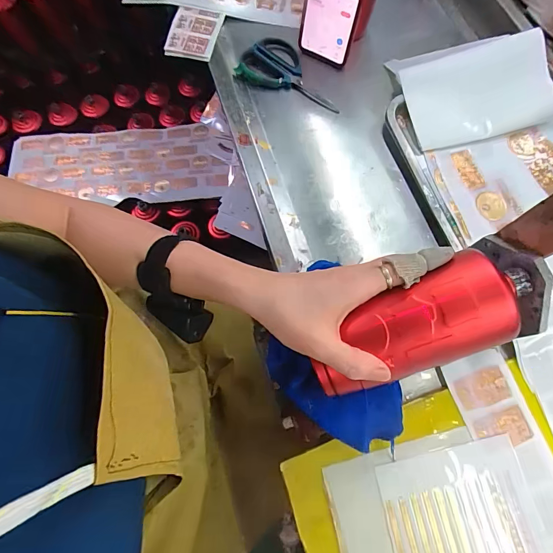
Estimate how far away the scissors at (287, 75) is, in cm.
51.2
